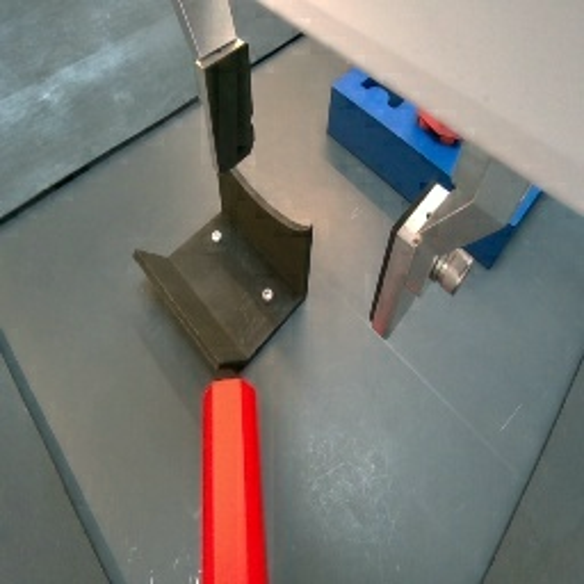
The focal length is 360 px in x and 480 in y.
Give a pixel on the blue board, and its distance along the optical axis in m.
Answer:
[414, 149], 0.368 m

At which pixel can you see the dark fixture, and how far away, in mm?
(229, 286), 338 mm

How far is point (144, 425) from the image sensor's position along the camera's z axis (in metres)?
0.29

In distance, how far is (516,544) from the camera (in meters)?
0.24

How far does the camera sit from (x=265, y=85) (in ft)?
1.63

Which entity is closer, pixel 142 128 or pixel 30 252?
pixel 30 252

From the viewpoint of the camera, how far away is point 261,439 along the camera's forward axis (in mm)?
283

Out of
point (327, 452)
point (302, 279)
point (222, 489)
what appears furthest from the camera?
point (302, 279)

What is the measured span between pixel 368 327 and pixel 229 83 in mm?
219

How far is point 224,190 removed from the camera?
35.5cm

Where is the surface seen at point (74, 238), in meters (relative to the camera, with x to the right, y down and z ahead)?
(-0.221, -0.042, 0.369)

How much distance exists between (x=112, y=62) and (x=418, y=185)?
1.219 ft

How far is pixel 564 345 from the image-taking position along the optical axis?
0.33 meters

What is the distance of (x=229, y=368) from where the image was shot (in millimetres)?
303

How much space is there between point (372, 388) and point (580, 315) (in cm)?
21.8

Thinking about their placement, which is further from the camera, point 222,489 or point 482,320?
point 482,320

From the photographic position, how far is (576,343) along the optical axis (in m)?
0.33

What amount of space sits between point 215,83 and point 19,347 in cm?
27.8

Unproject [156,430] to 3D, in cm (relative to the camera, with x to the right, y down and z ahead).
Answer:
(-10.4, 8.3, 28.4)
